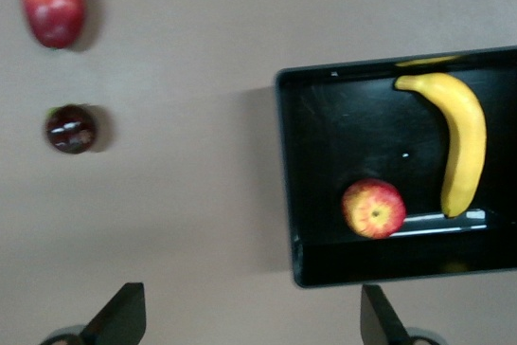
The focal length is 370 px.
- Coming at the banana from the side opposite the apple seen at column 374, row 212: is that the left or right in the camera image? Format: JSON
- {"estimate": "right"}
- With a dark bar growing down from the image's top, would the banana stay uncovered longer than the apple? Format: JSON
- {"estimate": "no"}
- Which side of the apple, right or left, should a spoon go if it must sit between the apple and the banana in the picture? Format: JSON
- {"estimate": "right"}
- In standard image coordinates, where y grows downward, which of the banana or the apple has the larger y value? Format: JSON
- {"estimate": "the apple"}
